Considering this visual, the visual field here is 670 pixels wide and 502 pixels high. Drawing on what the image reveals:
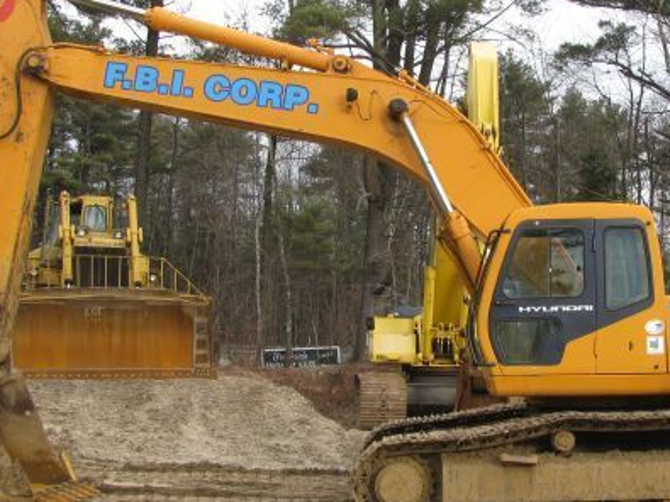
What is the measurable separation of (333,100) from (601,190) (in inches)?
736

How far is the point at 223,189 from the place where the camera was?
4166 cm

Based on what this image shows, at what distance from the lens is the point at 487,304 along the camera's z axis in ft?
24.2

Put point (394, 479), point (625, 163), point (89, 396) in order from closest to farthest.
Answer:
point (394, 479) < point (89, 396) < point (625, 163)

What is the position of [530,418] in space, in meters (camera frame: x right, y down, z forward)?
(1.50, 1.29, 7.42)

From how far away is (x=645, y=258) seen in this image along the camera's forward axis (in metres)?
7.34

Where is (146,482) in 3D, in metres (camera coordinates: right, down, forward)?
(-1.86, 2.30, 9.84)

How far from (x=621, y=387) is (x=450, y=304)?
380 centimetres

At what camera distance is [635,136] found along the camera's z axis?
3413 centimetres

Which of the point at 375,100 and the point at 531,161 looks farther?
the point at 531,161

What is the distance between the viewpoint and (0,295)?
26.6 feet

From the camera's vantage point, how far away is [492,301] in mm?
7363

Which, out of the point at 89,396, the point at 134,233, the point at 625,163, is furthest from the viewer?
the point at 625,163

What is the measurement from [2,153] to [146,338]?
8.92 metres

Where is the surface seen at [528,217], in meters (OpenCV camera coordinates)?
(1.50, -0.26, 7.48)

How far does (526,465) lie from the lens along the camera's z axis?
23.6ft

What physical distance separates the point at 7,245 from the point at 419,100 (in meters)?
3.60

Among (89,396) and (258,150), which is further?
(258,150)

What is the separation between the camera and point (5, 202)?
825cm

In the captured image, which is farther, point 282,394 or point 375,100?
point 282,394

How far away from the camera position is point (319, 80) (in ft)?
27.4

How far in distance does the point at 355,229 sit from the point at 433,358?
3154 cm

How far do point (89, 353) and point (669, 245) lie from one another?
77.7ft
